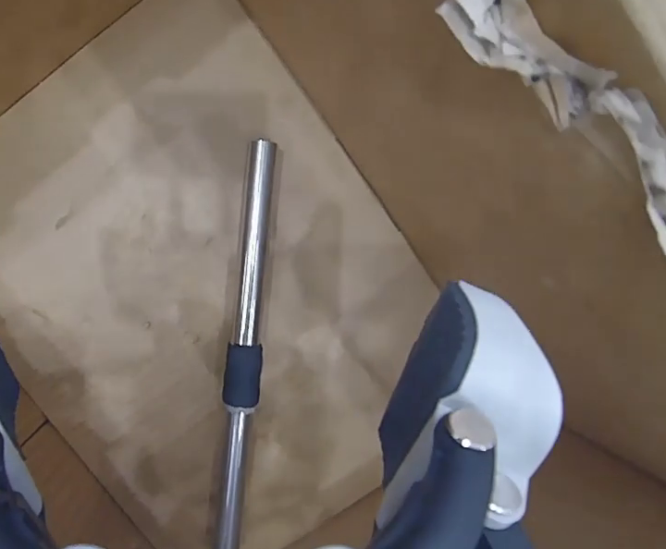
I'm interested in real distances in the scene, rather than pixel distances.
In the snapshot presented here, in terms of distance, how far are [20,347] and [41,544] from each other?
0.671 feet

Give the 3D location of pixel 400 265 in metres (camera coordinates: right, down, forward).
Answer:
(0.036, -0.003, 0.263)

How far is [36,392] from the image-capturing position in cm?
22.4

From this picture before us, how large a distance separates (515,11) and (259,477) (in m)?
0.248

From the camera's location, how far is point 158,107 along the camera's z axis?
0.226 m

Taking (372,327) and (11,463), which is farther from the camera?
(372,327)

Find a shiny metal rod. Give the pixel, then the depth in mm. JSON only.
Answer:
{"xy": [248, 300], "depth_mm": 237}

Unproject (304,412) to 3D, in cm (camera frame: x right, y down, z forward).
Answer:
(-1.7, 8.1, 26.0)

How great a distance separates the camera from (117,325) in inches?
9.10

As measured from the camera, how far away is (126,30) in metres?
0.218

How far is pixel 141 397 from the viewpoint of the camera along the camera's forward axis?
0.781 feet

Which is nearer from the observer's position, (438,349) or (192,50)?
(438,349)

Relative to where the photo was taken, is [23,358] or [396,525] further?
[23,358]

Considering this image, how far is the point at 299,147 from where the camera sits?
24.5 centimetres

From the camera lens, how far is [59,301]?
223 millimetres

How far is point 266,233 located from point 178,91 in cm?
9.1

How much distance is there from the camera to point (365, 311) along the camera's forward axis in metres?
0.262

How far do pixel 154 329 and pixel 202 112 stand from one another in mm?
123

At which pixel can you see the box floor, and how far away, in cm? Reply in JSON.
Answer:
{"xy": [94, 244], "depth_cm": 22.4}
